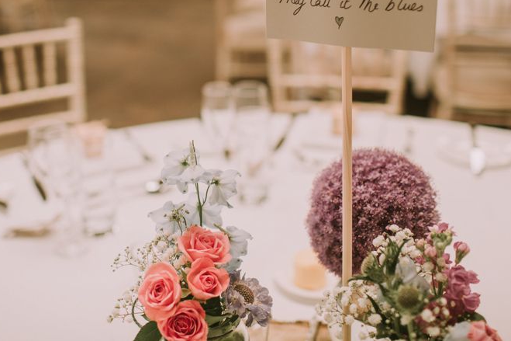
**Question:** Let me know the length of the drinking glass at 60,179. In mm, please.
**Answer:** 201mm.

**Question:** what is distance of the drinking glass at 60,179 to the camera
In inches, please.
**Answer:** 53.5in.

